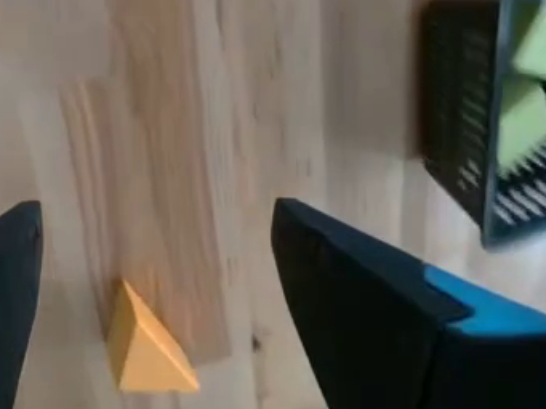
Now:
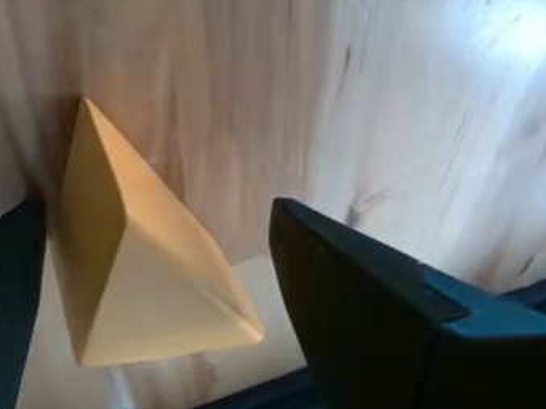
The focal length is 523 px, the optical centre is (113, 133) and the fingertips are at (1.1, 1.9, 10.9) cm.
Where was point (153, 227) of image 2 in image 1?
[149, 330]
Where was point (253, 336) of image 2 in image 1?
[195, 386]
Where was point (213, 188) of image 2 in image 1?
[180, 324]
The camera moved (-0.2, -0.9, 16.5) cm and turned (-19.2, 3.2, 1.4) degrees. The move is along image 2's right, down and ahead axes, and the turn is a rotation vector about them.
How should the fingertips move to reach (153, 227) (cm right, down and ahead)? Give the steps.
Same point in image 1: (149, 330)
Lens distortion: small
Corrected for the turn = (149, 330) rotated by (19.2, -3.2, -1.4) degrees = (121, 145)
Shift in y = 145 - 227 = -82 px
Pixels from centre = 145 - 133 = 12 px
Depth = (focal length * move down - pixels from centre * move ahead) / shift = (523 * (-0.9) - 12 * 16.5) / (-82) = (-470.7 - 198) / (-82) = -668.7 / (-82) = 8.2 cm
Right of the camera = (x - centre x) * depth / focal length = (153 - 113) * 8.2 / 523 = 0.6 cm
Down from the camera = (y - centre y) * depth / focal length = (227 - 133) * 8.2 / 523 = 1.5 cm
Offset = (right, down, depth) - fingertips = (0.6, 1.5, 8.2) - (1.1, 1.9, 10.9) = (-0.5, -0.4, -2.7) cm
Between the fingers? maybe
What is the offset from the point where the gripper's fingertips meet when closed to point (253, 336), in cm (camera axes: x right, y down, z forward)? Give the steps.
Same point in image 1: (195, 386)
Lens distortion: small
Corrected for the turn = (195, 386) rotated by (19.2, -3.2, -1.4) degrees = (162, 191)
Shift in y = 191 - 336 = -145 px
Pixels from centre = 191 - 133 = 58 px
Depth = (focal length * move down - pixels from centre * move ahead) / shift = (523 * (-0.9) - 58 * 16.5) / (-145) = (-470.7 - 957) / (-145) = -1427.7 / (-145) = 9.8 cm
Right of the camera = (x - centre x) * depth / focal length = (253 - 113) * 9.8 / 523 = 2.6 cm
Down from the camera = (y - centre y) * depth / focal length = (336 - 133) * 9.8 / 523 = 3.8 cm
Offset = (right, down, depth) - fingertips = (2.6, 3.8, 9.8) - (1.1, 1.9, 10.9) = (1.5, 1.9, -1.1) cm
Between the fingers? maybe
